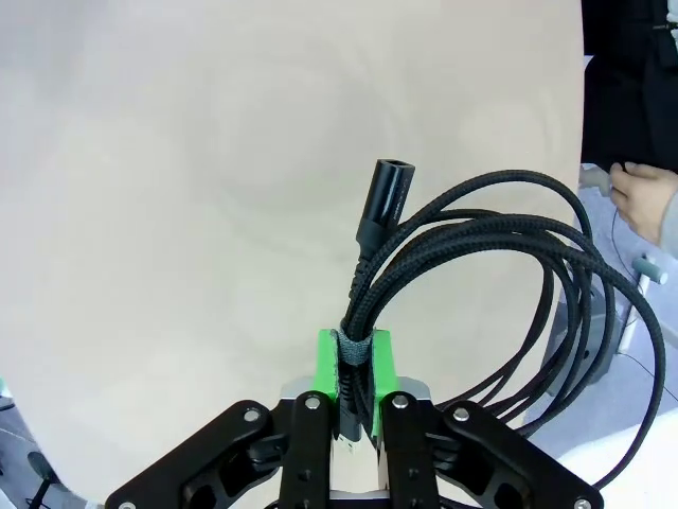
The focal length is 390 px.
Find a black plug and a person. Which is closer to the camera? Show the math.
Black plug: pixel (381, 200), depth ≈ 12.2 cm
Person: pixel (648, 205), depth ≈ 31.7 cm
Compare the depths: 12.2 < 31.7
Answer: black plug
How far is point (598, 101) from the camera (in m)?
0.362
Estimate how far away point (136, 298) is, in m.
0.279
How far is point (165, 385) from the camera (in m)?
0.311
